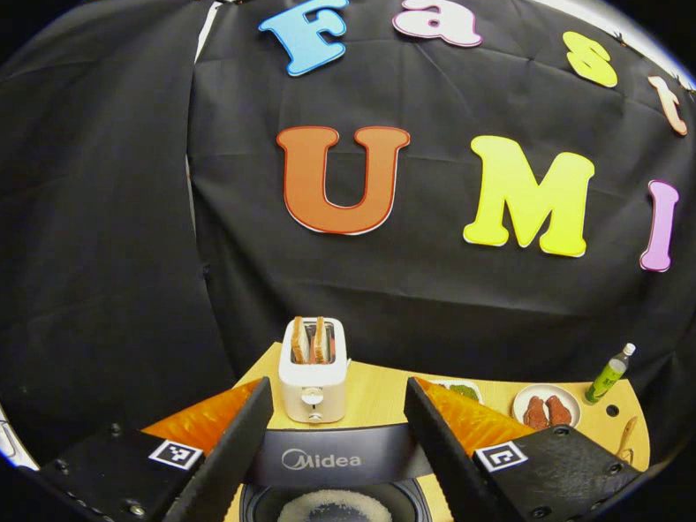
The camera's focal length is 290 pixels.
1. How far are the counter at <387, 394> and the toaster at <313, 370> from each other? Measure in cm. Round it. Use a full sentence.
From the counter at <387, 394> to the toaster at <313, 370> it is 23 cm.
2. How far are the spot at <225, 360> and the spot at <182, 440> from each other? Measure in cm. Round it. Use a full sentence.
From the spot at <225, 360> to the spot at <182, 440> it is 87 cm.
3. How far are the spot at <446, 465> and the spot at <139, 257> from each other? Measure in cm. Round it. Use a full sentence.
From the spot at <446, 465> to the spot at <139, 257> it is 73 cm.
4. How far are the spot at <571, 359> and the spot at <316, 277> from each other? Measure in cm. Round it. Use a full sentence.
From the spot at <571, 359> to the spot at <316, 277> it is 82 cm.
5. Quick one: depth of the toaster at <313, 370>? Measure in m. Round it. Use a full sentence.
In camera coordinates, the toaster at <313, 370> has a depth of 0.42 m.
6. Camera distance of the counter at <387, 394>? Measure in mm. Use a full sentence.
The z-distance from the camera to the counter at <387, 394> is 548 mm.
